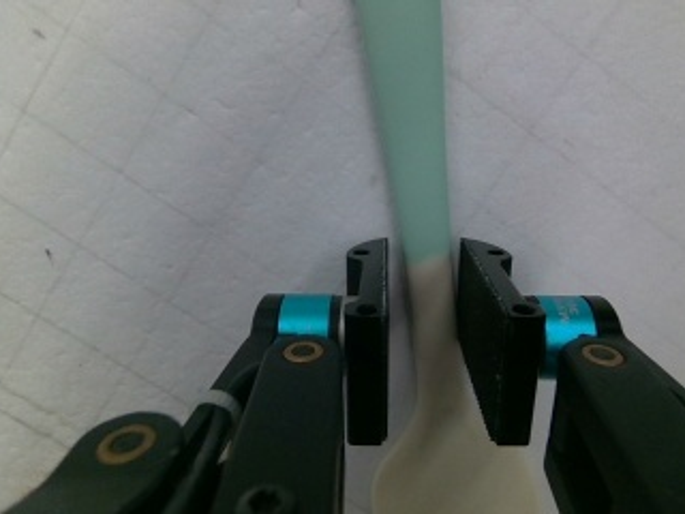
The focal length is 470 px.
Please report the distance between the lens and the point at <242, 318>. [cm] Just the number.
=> 11
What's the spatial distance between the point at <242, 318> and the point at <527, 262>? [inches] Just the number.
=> 3
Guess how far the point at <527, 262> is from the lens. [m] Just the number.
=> 0.11
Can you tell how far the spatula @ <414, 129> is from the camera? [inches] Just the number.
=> 4
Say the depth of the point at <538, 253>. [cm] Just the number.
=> 11
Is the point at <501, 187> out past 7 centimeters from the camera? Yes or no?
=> yes
